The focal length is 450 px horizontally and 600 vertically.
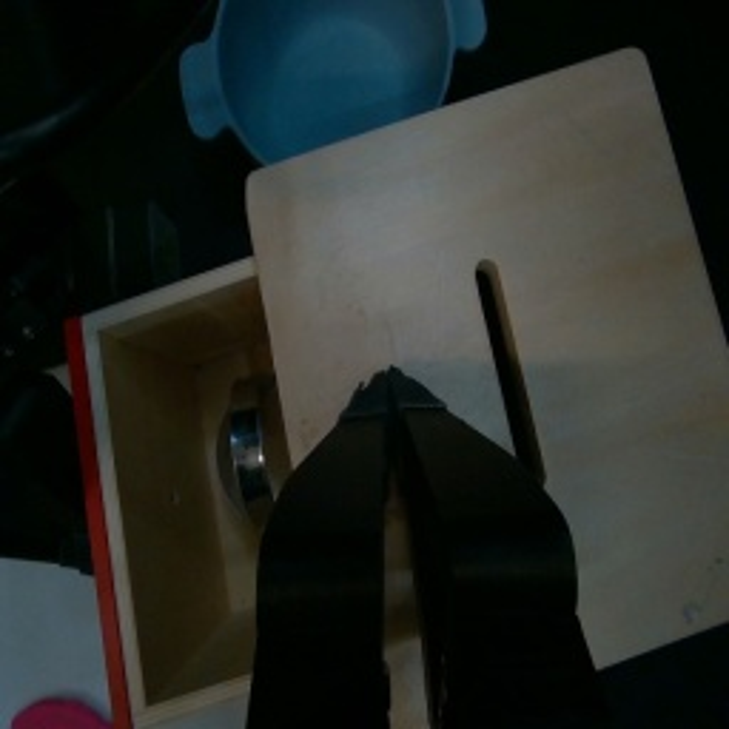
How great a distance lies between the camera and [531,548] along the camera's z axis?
0.072m

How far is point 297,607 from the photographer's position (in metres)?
0.071

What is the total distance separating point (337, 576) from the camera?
7.1 cm

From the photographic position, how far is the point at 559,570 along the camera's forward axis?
72 mm

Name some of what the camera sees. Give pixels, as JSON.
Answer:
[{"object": "blue-grey bowl", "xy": [331, 72]}, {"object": "pale wooden box", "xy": [542, 257]}]

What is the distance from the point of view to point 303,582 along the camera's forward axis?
0.071 meters
